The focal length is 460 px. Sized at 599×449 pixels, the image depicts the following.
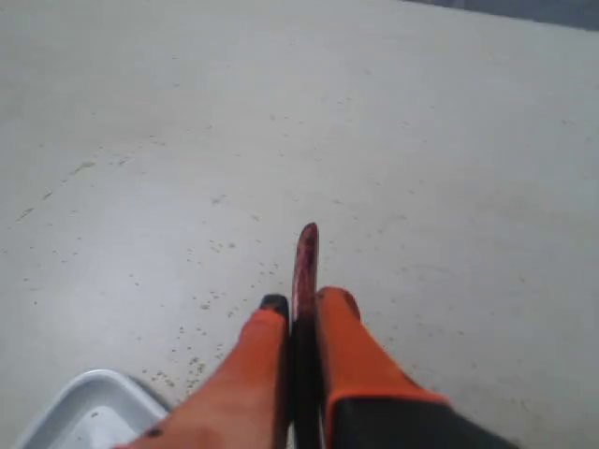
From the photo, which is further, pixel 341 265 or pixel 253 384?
pixel 341 265

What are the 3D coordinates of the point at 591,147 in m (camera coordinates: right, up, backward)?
(0.180, 0.035, -0.286)

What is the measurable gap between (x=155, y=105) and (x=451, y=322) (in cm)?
28.0

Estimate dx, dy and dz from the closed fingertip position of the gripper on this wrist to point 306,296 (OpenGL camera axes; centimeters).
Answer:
(0.0, 1.2, 0.8)

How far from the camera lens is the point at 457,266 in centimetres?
26.3

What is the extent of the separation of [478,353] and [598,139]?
0.516 ft

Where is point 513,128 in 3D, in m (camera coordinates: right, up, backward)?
(0.141, 0.050, -0.305)

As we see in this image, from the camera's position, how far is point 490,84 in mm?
328

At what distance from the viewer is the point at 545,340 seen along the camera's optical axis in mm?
234

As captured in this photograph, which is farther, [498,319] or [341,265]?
[341,265]

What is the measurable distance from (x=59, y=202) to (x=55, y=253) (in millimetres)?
43

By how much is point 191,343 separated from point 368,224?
128 mm

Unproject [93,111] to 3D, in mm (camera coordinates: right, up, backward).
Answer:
(-173, 79, -391)

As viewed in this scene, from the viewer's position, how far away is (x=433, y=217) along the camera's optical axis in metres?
0.28

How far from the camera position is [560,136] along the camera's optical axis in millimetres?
295

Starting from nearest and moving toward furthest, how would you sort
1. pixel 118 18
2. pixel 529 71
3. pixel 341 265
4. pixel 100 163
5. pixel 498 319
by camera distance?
pixel 498 319
pixel 341 265
pixel 529 71
pixel 100 163
pixel 118 18

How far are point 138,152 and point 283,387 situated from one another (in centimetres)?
31.4

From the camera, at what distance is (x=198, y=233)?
1.015ft

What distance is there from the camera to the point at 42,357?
28.6 centimetres

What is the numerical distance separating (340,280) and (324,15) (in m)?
0.24

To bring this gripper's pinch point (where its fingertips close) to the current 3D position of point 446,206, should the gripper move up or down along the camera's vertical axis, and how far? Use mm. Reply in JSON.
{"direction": "up", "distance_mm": 33}

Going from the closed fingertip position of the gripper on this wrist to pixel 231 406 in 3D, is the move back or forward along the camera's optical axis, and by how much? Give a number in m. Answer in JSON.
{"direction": "back", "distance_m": 0.051}

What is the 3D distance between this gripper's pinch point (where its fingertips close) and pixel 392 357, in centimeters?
14.2

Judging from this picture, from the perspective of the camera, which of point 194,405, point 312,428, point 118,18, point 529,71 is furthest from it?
point 118,18

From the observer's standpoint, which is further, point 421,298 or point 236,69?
point 236,69

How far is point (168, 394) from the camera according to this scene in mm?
259

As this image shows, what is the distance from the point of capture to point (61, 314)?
0.980 ft
